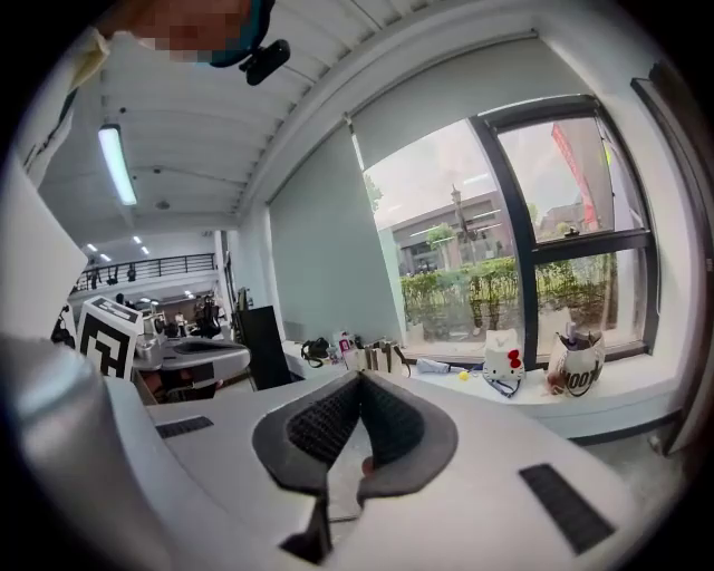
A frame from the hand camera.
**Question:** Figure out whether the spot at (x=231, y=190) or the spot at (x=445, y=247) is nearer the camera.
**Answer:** The spot at (x=445, y=247).

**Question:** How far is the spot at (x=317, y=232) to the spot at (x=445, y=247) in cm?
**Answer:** Roughly 117 cm.

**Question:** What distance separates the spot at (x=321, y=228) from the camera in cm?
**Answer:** Roughly 156 cm.

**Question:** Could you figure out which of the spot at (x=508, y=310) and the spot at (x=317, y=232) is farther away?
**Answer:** The spot at (x=317, y=232).

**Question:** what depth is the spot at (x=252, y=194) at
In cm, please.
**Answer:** Roughly 201 cm.

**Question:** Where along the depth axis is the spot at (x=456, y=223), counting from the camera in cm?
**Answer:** Roughly 94 cm.

